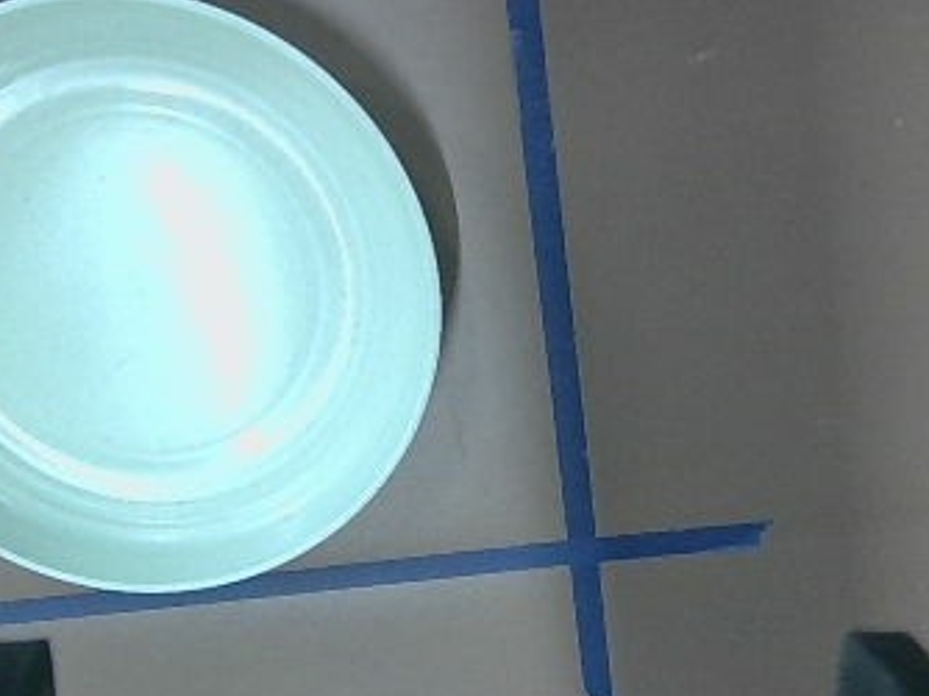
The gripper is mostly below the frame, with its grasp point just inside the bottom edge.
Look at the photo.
- the pale mint plate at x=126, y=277 horizontal side vs hand: Left
- gripper approach offset of the pale mint plate: 0.264 m
